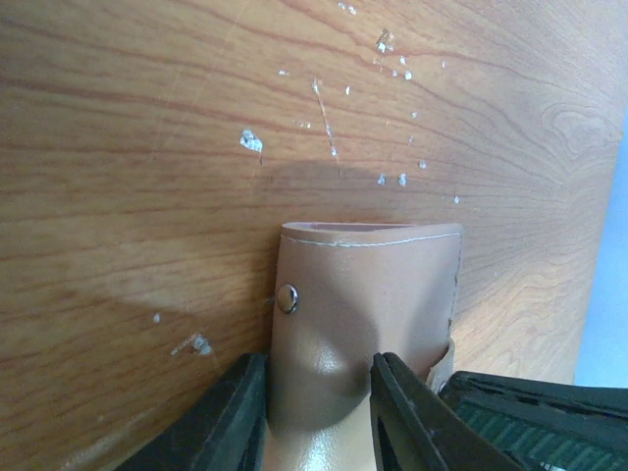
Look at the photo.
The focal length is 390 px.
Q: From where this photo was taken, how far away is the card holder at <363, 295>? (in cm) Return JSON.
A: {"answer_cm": 8.9}
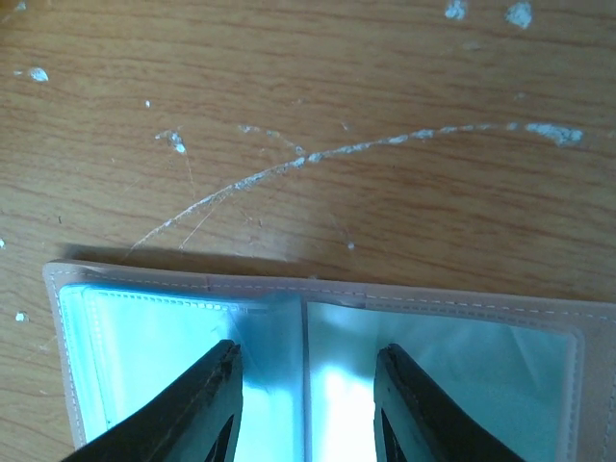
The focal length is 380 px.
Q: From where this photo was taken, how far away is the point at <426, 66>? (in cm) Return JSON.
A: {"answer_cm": 8.2}
